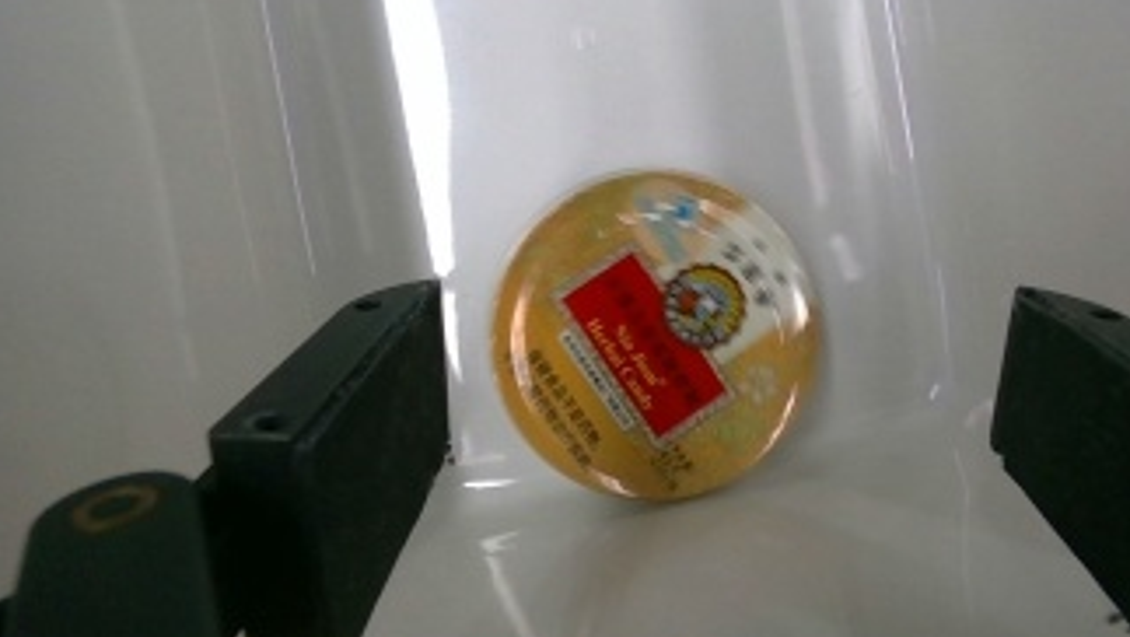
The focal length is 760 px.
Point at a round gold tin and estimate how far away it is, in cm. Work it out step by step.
Pixel: (659, 334)
Edge pixels: (655, 173), (655, 498)
Size in pixels = 498 - 173 = 325 px
Physical size ≈ 8.3 cm
Depth = focal length * physical size / size in pixels = 760 * 8.3 / 325 = 19.4 cm
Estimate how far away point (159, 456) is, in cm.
19.4
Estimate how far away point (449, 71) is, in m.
0.193
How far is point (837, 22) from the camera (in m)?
0.195
